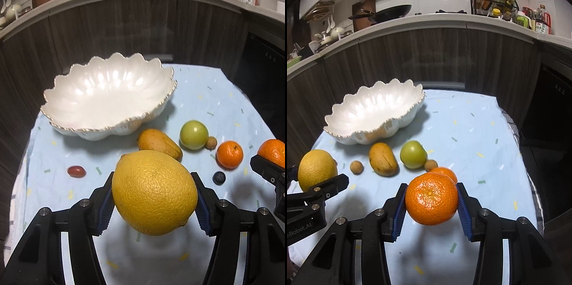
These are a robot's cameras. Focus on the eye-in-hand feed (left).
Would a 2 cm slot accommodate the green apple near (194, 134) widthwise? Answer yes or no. No.
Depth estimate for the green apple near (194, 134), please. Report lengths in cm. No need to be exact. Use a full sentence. The green apple near (194, 134) lies at roughly 22 cm from the camera.
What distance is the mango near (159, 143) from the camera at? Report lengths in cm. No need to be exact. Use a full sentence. The camera is separated from the mango near (159, 143) by 21 cm.
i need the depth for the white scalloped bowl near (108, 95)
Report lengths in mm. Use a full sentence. Along the camera's viewing axis, the white scalloped bowl near (108, 95) is 334 mm out.
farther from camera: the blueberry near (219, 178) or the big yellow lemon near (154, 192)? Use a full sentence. Comparing the blueberry near (219, 178) with the big yellow lemon near (154, 192), the object at greater depth is the blueberry.
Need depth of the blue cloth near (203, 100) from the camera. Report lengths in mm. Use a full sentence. The blue cloth near (203, 100) has a depth from the camera of 334 mm.
